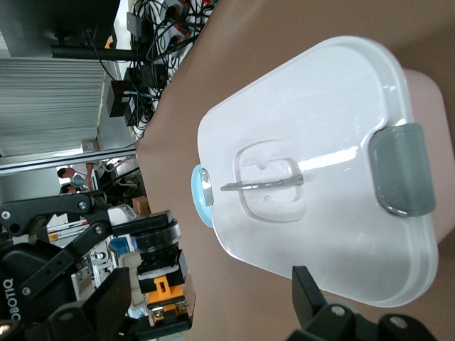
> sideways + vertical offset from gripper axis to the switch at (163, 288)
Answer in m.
0.046 metres left, 0.051 metres down
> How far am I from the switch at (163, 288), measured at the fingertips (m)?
0.099 metres
